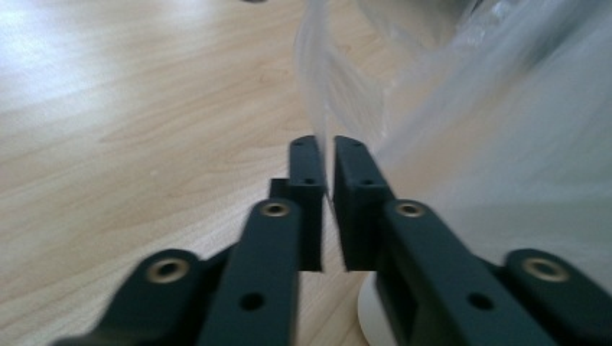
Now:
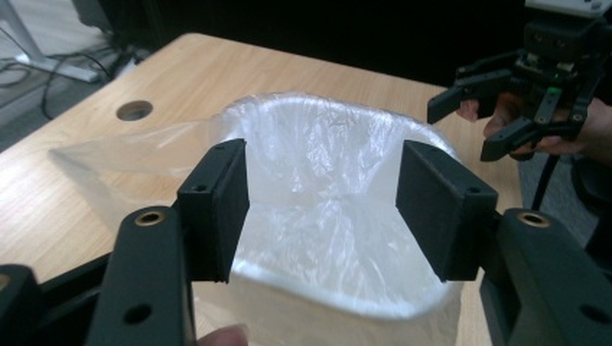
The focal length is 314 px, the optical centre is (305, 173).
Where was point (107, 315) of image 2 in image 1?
on the gripper
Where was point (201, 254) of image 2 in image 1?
on the gripper
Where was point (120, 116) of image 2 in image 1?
out of view
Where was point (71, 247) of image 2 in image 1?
[125, 95]
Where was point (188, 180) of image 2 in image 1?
on the gripper
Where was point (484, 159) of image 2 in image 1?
out of view
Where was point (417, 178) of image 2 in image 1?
on the gripper
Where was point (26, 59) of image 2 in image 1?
out of view
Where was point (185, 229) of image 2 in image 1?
on the gripper
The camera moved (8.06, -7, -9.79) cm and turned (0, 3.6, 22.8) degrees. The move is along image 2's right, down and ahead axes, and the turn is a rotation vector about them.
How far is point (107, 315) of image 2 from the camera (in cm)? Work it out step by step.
Same point in image 1: it moves with the camera, so can't triangulate
Estimated depth: about 4.9 cm
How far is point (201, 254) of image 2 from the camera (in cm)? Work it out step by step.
Same point in image 1: it moves with the camera, so can't triangulate
Estimated depth: about 8.0 cm
